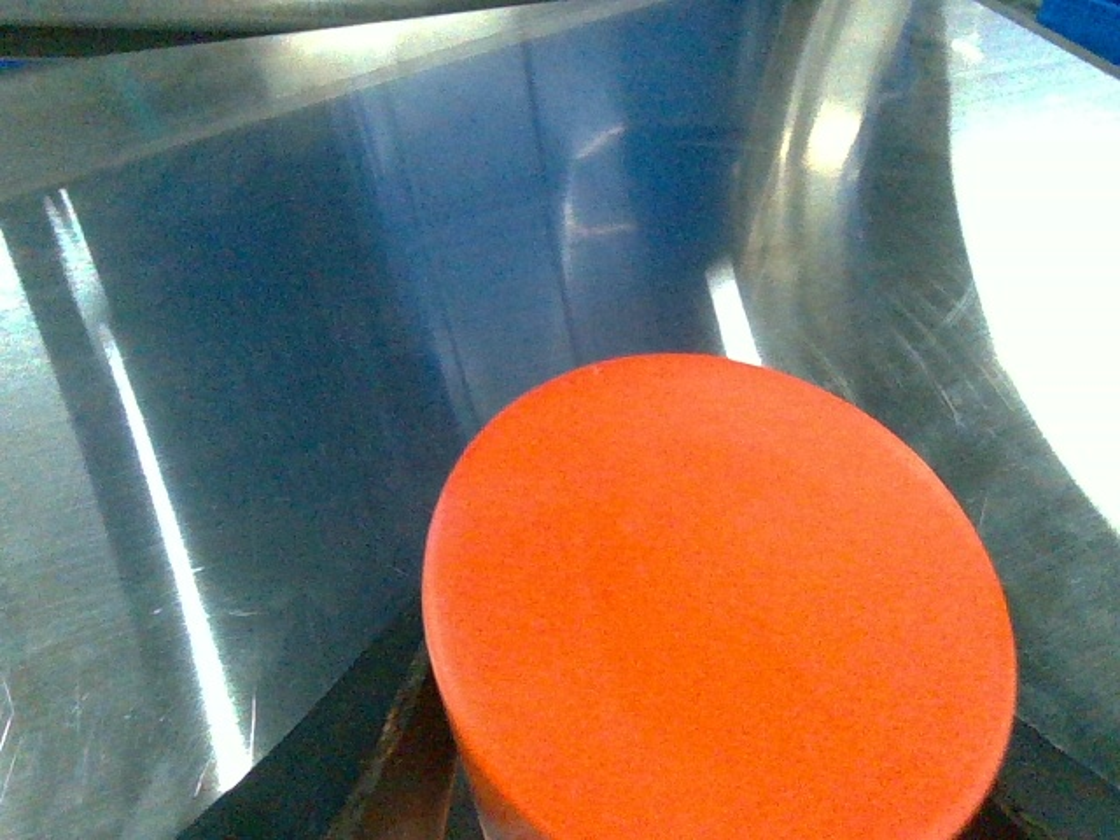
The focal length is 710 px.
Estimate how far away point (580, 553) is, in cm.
6.0
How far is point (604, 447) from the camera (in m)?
0.064
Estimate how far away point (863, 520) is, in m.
0.062
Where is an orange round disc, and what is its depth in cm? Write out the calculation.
Position in the image: (718, 613)
Endpoints: (424, 597), (1001, 597)
Apparent size = 1001 - 424 = 577 px
Real size ~ 5.0 cm
Depth = focal length * real size / apparent size = 710 * 5.0 / 577 = 6.2 cm
